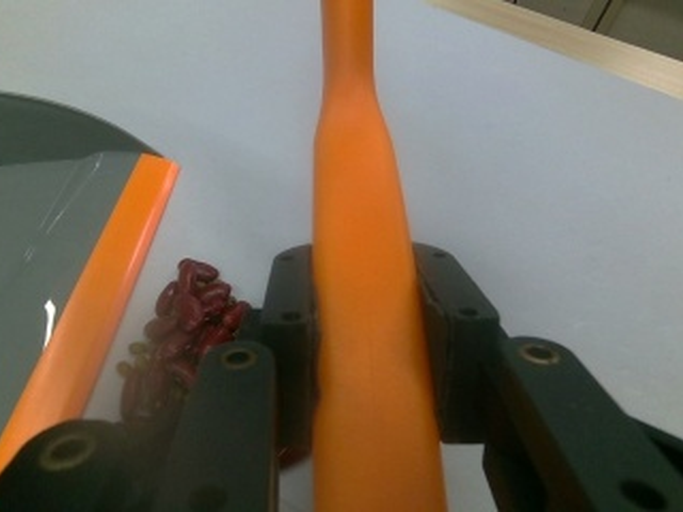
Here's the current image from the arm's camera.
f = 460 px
Operator: For my depth test, please say which of point <494, 423> and point <611, 165> is the farther object.
Robot: Point <611, 165>
Operator: Determine the distance from point <48, 265> to point <498, 414>.
Robot: 164 millimetres
Operator: Judging by depth only, is point <48, 265> nearer to the viewer than point <498, 414>?
Robot: Nope
Operator: Point <269, 82> farther than point <410, 395> by?
Robot: 172 millimetres
Operator: How far is point <334, 368> from me, looking through this camera?
Robot: 83 millimetres
